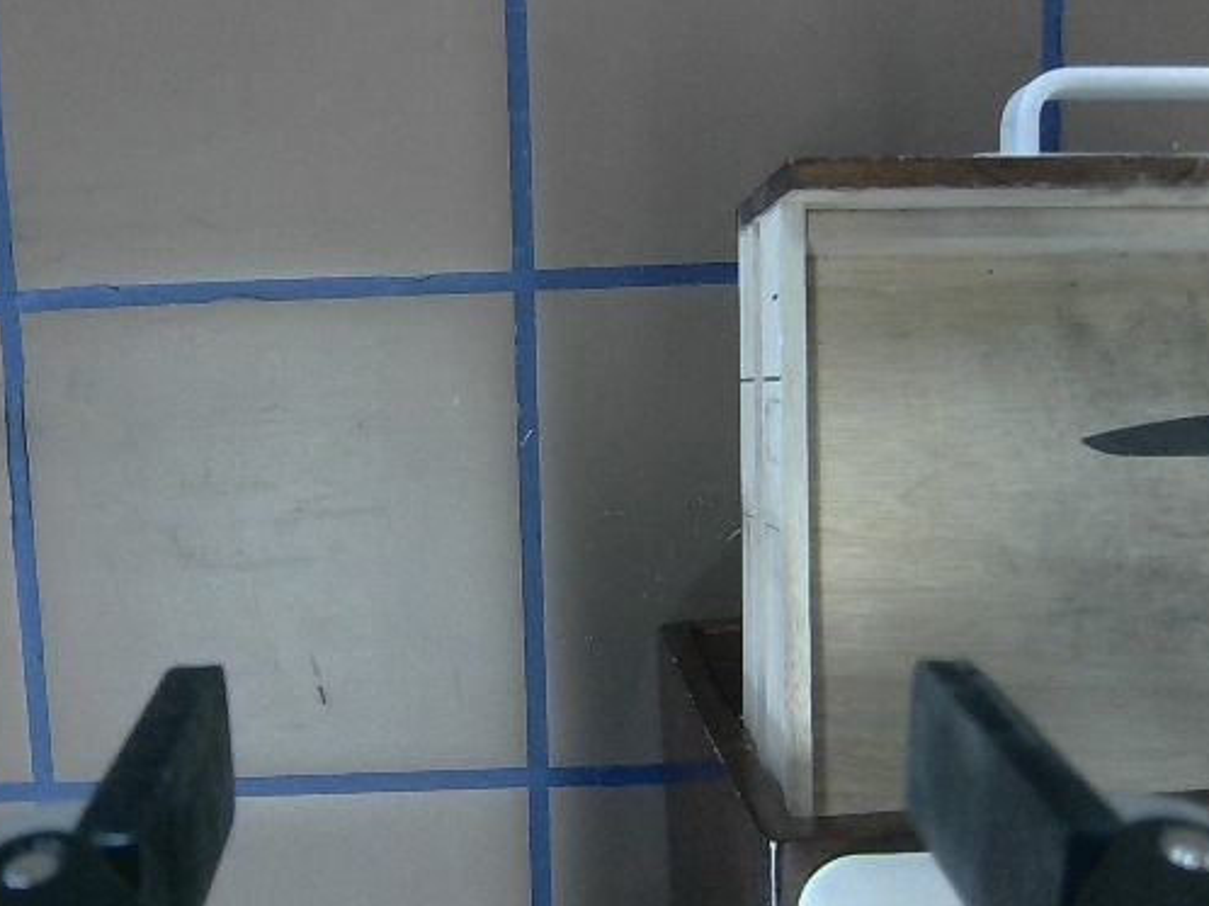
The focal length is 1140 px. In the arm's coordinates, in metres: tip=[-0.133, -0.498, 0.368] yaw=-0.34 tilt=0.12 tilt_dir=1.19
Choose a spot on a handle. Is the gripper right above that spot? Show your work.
Handle: at (1069, 81)
Where the gripper would land: (527, 414)
Offset right in the picture ~ 0.176 m
Offset up in the picture ~ 0.121 m
Picture right, in the arm's axes = (cos(yaw), sin(yaw)) = (cos(-0.34), sin(-0.34)) = (0.943, -0.333)
Picture up, in the arm's axes = (-sin(yaw), cos(yaw)) = (0.333, 0.943)
Move = offset right * picture right + offset up * picture up = 0.176 * (0.943, -0.333) + 0.121 * (0.333, 0.943) = (0.206, 0.055) m
Goal = tip + move = (-0.133, -0.498) + (0.206, 0.055) = (0.073, -0.443) m
Length of the move = sqrt(0.206**2 + 0.055**2) = 0.213 m
Lined up (within 0.02 m)? 0.213 >= 0.02, so no
